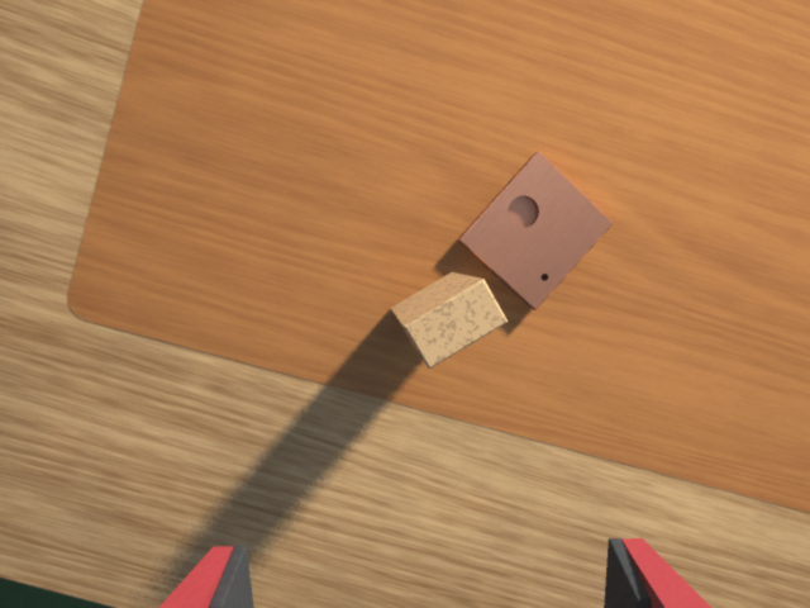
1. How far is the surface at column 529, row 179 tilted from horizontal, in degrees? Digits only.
0
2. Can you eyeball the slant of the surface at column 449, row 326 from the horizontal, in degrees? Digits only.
0
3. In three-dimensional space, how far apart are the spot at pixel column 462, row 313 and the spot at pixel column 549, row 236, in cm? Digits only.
10
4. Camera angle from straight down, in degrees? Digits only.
7
